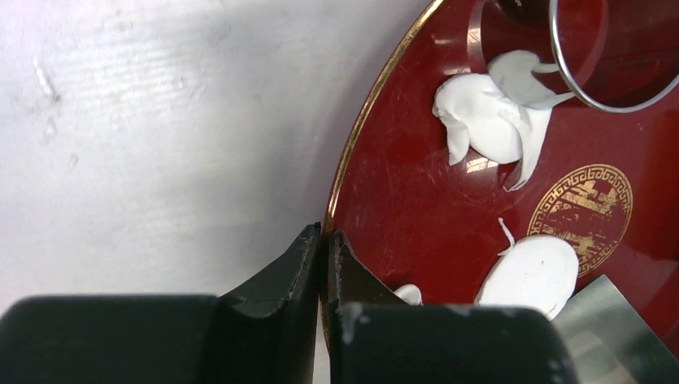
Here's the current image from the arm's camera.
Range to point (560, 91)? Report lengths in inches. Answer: 5.3
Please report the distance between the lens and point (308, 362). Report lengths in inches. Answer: 4.1
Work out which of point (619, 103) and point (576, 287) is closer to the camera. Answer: point (619, 103)
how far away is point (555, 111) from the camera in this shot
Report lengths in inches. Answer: 6.6
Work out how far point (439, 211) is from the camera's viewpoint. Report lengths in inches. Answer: 6.6
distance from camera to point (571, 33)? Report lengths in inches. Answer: 5.9
